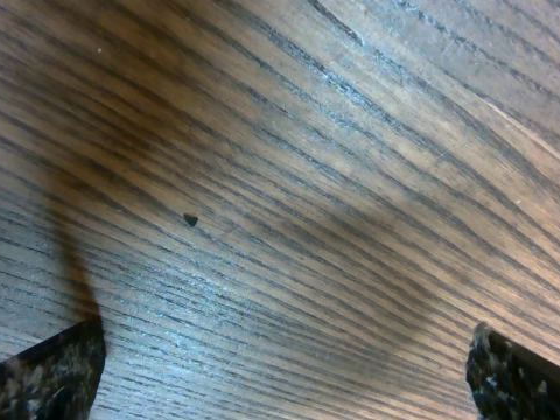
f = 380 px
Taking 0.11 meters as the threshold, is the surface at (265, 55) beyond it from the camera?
no
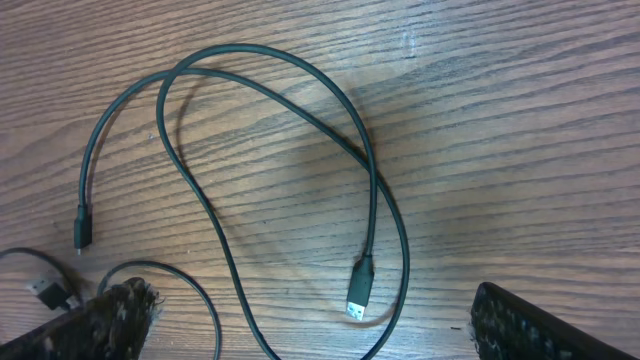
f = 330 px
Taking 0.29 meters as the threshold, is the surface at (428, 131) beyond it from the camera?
no
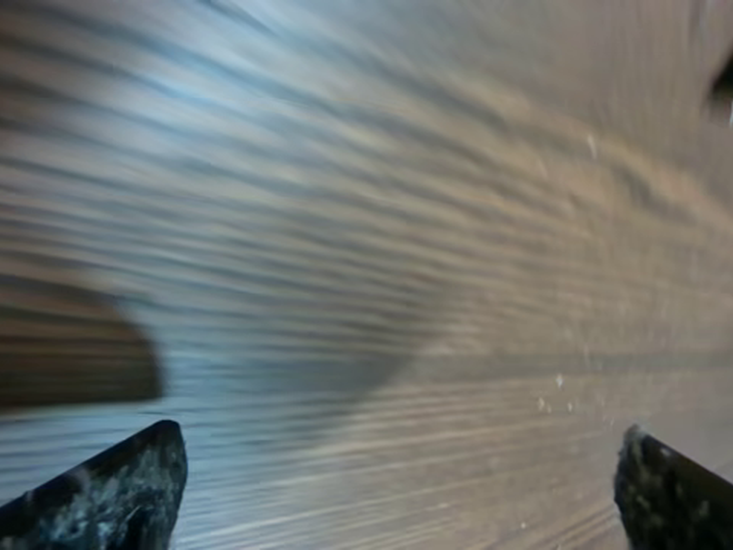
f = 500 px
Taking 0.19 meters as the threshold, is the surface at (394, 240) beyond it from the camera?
no
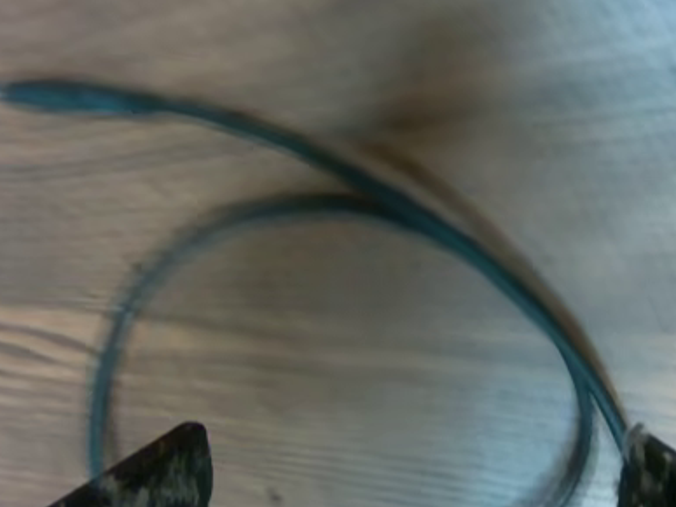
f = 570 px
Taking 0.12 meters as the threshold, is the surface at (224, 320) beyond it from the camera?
yes
